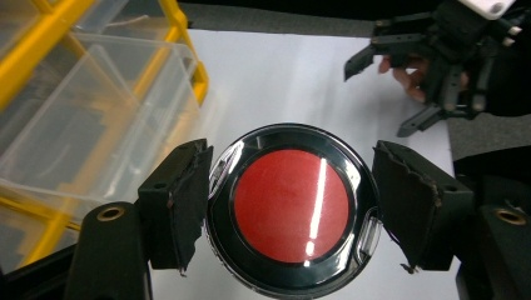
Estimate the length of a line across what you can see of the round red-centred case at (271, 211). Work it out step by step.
True span ≈ 5.1 cm
Edge pixels: (208, 211), (377, 211)
Span in pixels = 377 − 208 = 169 px
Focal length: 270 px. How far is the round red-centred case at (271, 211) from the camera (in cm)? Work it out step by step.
Distance from the camera = focal length × true span / span in pixels = 270 × 5.1 / 169 = 8.1 cm
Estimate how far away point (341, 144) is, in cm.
8.9
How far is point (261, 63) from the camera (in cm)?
45.2
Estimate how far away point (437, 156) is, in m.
0.340
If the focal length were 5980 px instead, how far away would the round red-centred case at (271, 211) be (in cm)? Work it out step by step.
Distance from the camera = focal length × true span / span in pixels = 5980 × 5.1 / 169 = 180.5 cm
